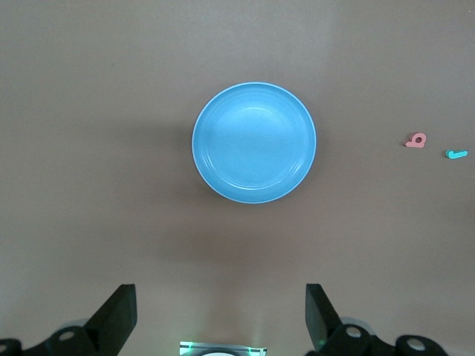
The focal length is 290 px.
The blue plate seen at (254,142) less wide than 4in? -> No.
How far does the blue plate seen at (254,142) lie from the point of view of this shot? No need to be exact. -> 19in.
